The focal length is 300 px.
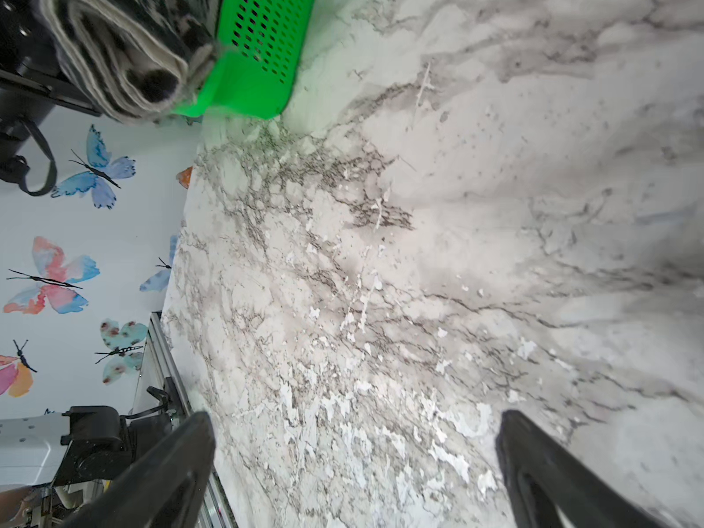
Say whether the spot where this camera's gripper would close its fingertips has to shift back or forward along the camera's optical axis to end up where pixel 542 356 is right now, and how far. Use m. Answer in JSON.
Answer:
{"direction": "forward", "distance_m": 0.059}

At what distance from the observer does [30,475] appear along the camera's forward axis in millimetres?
329

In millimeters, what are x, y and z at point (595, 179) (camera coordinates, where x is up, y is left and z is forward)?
(39, -120, 147)

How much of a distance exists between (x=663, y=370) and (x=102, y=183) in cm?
77.5

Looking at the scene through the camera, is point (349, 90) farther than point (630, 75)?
Yes

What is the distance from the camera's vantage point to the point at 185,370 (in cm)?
51.4

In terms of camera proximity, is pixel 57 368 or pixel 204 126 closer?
pixel 204 126

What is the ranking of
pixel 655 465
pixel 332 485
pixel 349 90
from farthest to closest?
pixel 349 90 > pixel 332 485 > pixel 655 465

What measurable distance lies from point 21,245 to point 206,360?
1.343ft

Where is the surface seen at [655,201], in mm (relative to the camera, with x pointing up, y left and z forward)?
(26, -134, 132)

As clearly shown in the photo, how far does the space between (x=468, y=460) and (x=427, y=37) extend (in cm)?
27.3

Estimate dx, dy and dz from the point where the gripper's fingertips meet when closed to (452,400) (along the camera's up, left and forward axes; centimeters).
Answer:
(-2.9, -6.3, 8.9)

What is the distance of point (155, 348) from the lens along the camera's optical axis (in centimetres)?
64.3

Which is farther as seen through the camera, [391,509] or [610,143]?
[391,509]

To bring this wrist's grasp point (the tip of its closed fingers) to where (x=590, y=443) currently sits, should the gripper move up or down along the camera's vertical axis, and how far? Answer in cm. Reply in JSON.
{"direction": "down", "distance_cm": 2.8}

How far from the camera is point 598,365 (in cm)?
14.0

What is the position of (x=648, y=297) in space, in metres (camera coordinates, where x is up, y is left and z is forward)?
(-0.014, -0.129, 0.131)

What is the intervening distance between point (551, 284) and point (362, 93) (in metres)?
0.212

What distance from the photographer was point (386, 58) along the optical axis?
0.824 feet

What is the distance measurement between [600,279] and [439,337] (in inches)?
3.49

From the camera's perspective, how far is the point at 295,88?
347mm

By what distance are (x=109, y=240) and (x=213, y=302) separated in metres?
0.334

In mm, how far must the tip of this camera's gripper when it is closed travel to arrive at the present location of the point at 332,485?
196

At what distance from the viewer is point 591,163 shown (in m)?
0.149

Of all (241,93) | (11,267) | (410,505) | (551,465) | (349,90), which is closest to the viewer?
(551,465)

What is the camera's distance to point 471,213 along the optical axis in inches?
7.39

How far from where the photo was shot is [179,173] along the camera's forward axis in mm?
636
